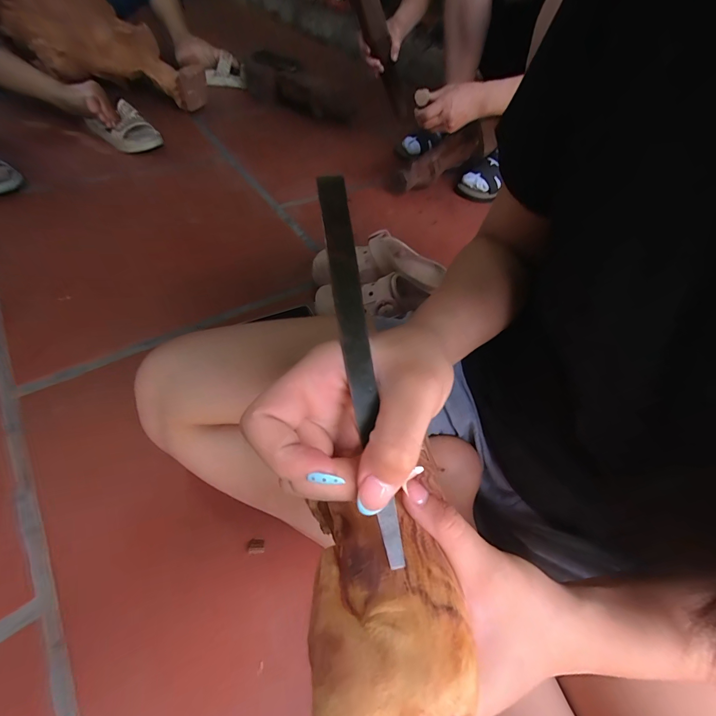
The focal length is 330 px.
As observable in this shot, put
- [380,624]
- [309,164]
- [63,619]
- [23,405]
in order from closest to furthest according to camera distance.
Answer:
[380,624], [63,619], [23,405], [309,164]

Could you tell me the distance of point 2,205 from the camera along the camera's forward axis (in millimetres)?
686

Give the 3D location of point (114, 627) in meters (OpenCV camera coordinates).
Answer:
(-0.229, 0.254, 0.309)

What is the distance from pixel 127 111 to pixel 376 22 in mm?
636

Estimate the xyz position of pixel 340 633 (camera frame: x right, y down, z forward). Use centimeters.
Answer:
(-0.6, 9.7, 11.6)

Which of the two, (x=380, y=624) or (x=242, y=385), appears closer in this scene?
(x=380, y=624)

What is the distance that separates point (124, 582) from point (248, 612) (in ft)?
0.424

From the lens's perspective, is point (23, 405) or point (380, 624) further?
point (23, 405)

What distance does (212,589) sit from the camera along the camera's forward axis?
332 millimetres

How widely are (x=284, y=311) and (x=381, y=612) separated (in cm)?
49.1

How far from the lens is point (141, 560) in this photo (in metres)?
0.340

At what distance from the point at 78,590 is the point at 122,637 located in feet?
0.208

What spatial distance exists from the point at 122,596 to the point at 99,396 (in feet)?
0.774

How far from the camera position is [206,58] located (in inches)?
44.90

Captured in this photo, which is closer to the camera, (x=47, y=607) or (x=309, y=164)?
(x=47, y=607)

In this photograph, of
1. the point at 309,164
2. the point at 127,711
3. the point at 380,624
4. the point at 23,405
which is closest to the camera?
the point at 380,624

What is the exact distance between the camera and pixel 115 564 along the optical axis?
334 millimetres

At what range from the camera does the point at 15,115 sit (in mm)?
855

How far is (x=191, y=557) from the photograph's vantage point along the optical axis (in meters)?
0.345

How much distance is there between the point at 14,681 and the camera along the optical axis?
0.285 m

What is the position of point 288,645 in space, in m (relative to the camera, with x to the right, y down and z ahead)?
(-0.066, 0.271, 0.310)

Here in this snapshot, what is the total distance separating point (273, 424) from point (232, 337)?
24.2 centimetres

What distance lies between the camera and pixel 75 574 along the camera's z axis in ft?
1.065
